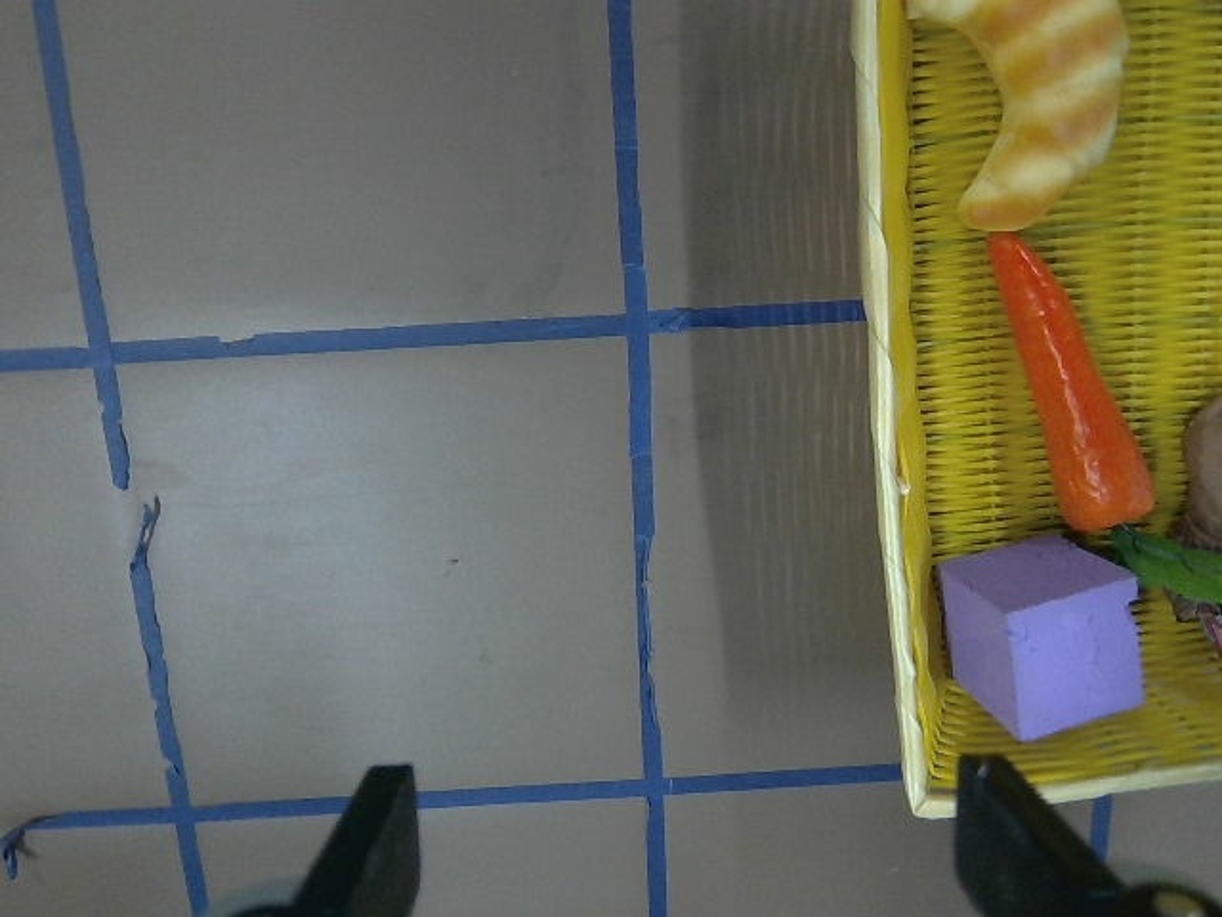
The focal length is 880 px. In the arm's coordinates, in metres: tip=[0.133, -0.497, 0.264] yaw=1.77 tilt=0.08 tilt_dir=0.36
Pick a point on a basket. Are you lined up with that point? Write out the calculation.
Basket: pixel (1131, 239)
Where the gripper would land: (635, 488)
Gap right in the picture ≈ 0.225 m
Gap up in the picture ≈ 0.112 m
Picture right, in the arm's axes = (cos(yaw), sin(yaw)) = (cos(1.77), sin(1.77)) = (-0.198, 0.980)
Picture up, in the arm's axes = (-sin(yaw), cos(yaw)) = (-0.980, -0.198)
Move = gap right × picture right + gap up × picture up = 0.225 × (-0.198, 0.980) + 0.112 × (-0.980, -0.198) = (-0.154, 0.198) m
Target = tip + move = (0.133, -0.497) + (-0.154, 0.198) = (-0.021, -0.299) m
Length of the move = √((-0.154)² + 0.198²) = 0.251 m
Lined up (within 0.02 m)? 0.251 ≥ 0.02, so no
